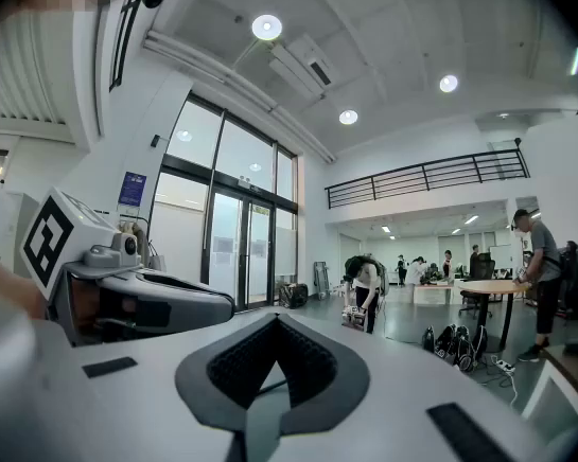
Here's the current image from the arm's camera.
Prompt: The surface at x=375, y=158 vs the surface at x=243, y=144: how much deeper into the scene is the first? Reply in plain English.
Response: The difference in camera distance, the surface at x=375, y=158 minus the surface at x=243, y=144, is 1.16 m.

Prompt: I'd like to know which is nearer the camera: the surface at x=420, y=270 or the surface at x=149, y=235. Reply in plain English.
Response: Between the surface at x=149, y=235 and the surface at x=420, y=270, the nearer to the camera turns out to be the surface at x=149, y=235.

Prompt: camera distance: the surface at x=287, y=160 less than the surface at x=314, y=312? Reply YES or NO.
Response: NO

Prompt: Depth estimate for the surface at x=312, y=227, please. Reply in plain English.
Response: From where the picture was taken, the surface at x=312, y=227 is about 4.75 m away.

